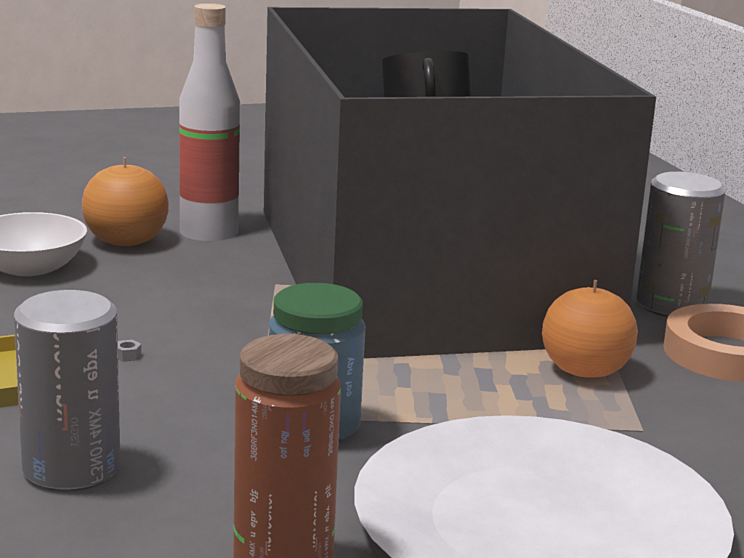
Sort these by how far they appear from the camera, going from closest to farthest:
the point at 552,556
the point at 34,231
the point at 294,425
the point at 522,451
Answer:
the point at 294,425 < the point at 552,556 < the point at 522,451 < the point at 34,231

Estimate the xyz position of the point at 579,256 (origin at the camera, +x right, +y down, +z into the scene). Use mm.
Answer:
(173, -19, 1137)

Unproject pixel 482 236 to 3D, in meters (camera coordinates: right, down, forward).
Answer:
(0.090, -0.035, 1.111)

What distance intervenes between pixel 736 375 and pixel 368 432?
0.324 meters

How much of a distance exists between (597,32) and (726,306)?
752 mm

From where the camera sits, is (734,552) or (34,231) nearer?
(734,552)

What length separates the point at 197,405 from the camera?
1.037 m

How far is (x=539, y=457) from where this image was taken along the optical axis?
972 mm

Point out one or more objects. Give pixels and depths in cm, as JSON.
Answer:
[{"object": "can", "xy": [67, 389], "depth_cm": 88.0}, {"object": "bottle", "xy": [209, 135], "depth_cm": 133.6}]

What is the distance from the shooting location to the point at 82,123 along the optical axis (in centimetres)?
176.7

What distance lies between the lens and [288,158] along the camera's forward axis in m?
1.289

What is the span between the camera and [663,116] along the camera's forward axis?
1.726 meters

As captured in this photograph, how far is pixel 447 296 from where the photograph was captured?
1.124 meters

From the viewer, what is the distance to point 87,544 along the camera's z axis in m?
0.853

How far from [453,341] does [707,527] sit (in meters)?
0.320

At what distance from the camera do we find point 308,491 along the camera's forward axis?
793 mm

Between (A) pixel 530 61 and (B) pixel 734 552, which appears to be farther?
(A) pixel 530 61

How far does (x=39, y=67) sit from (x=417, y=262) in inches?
116.05
